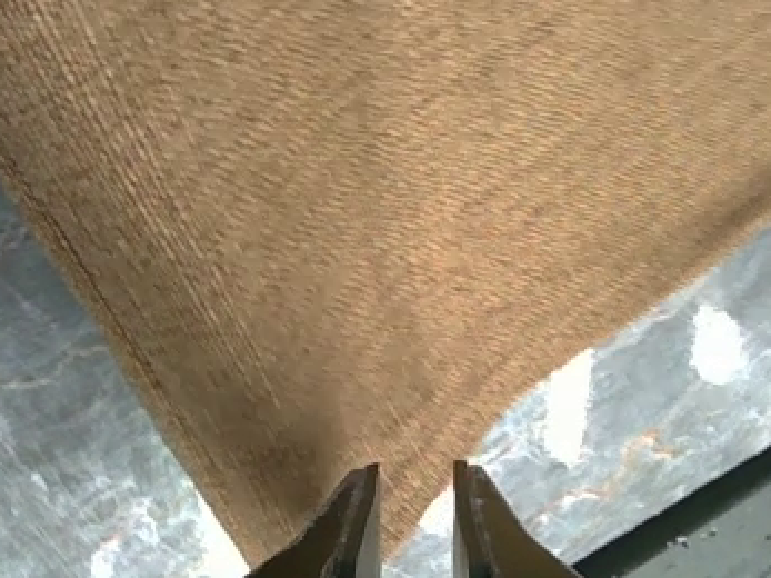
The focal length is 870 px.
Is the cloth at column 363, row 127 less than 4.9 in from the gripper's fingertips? yes
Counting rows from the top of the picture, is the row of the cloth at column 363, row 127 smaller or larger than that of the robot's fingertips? smaller
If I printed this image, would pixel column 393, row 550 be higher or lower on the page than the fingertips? lower
